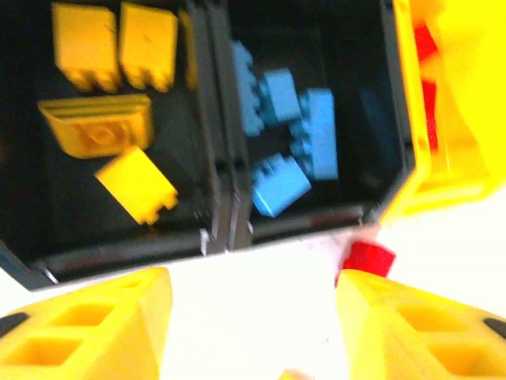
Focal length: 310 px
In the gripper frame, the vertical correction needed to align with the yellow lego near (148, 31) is 6 cm up.
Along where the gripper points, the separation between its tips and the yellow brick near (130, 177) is 10 cm.
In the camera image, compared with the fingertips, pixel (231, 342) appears lower.
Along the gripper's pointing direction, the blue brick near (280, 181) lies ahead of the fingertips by 10 cm.
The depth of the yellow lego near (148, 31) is 20 cm.
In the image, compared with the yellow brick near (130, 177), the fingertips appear lower.
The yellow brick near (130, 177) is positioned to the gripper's left.
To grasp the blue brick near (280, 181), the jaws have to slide right.
